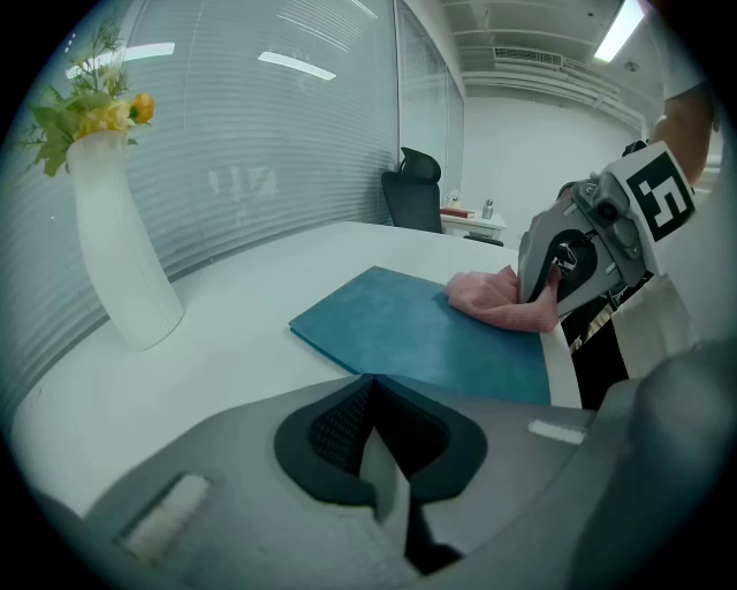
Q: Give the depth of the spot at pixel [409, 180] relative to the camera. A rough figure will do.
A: 80cm
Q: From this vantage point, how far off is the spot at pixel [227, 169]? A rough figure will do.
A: 29cm
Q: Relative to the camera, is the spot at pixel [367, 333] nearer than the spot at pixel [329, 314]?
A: yes
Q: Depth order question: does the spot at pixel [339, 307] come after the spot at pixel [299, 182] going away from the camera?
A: no
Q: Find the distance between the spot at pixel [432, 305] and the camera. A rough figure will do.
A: 18cm
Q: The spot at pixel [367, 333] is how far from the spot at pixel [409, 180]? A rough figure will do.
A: 92cm
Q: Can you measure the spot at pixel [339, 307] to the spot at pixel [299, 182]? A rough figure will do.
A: 49cm
